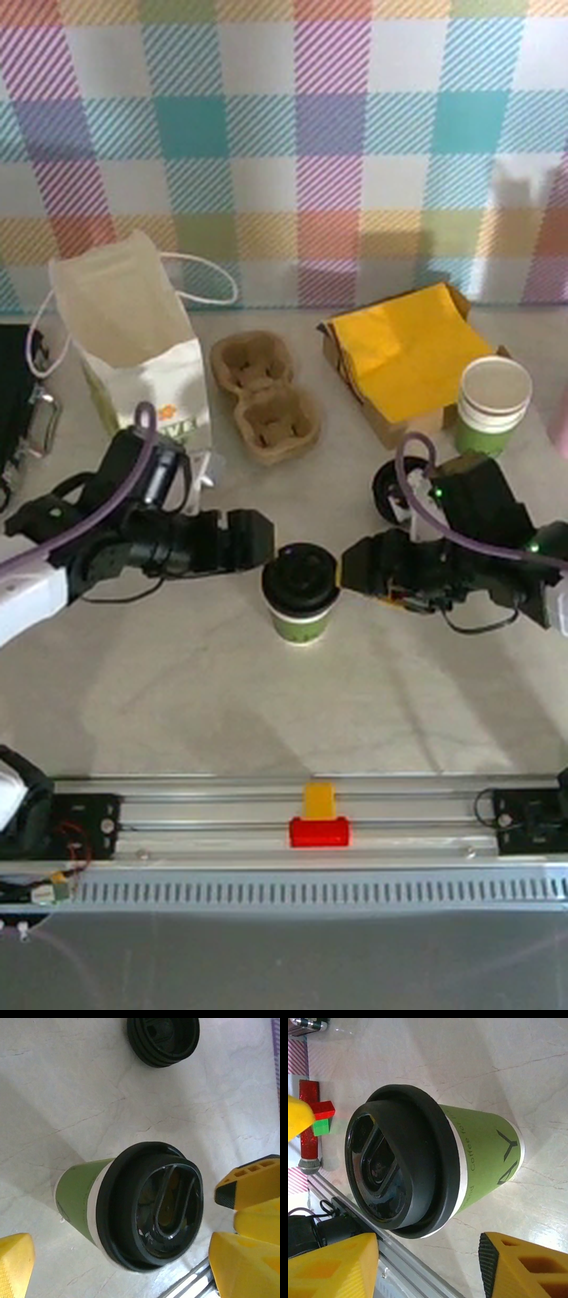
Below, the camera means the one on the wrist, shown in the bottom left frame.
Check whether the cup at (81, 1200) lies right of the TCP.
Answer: no
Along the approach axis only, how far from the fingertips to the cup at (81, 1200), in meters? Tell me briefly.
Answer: Along the tool axis, the cup at (81, 1200) sits beyond the tool tip by 0.069 m.
